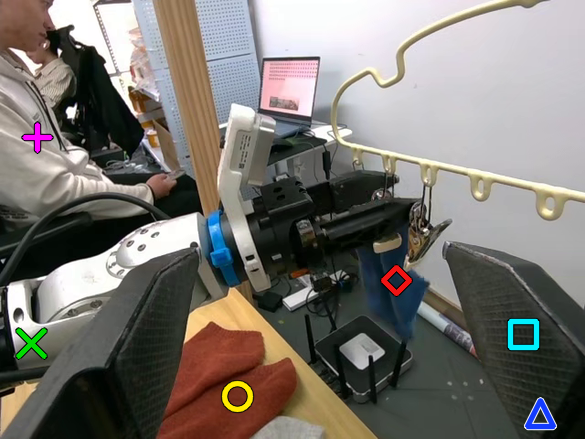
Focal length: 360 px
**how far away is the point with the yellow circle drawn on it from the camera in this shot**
approx. 14.3 inches

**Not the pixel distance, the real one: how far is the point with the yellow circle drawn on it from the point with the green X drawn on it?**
approx. 9.0 inches

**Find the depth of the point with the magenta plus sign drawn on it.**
approx. 33.2 inches

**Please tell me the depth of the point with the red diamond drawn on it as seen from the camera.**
approx. 10.5 inches

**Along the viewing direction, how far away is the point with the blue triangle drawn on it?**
approx. 2.6 inches

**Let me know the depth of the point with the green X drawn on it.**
approx. 7.3 inches

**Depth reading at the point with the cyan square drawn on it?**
approx. 2.8 inches

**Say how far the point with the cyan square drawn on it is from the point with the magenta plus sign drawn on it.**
approx. 40.8 inches

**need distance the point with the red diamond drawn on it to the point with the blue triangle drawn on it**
approx. 7.9 inches

